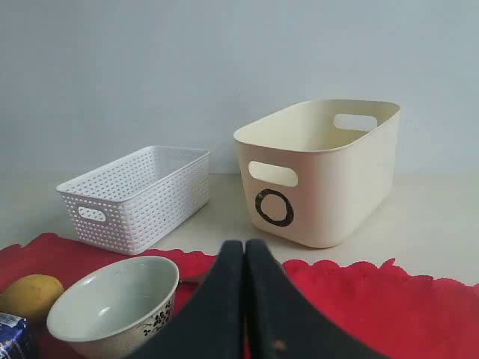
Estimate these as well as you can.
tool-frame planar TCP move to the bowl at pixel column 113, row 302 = 13.7 cm to the left and 21.3 cm down
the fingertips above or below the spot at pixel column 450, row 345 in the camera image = above
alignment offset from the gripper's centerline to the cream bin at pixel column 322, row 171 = 9.8 cm to the right and 8.0 cm down
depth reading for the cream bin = 42.1 cm
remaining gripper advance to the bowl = 23.3 cm
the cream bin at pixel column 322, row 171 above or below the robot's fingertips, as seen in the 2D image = above
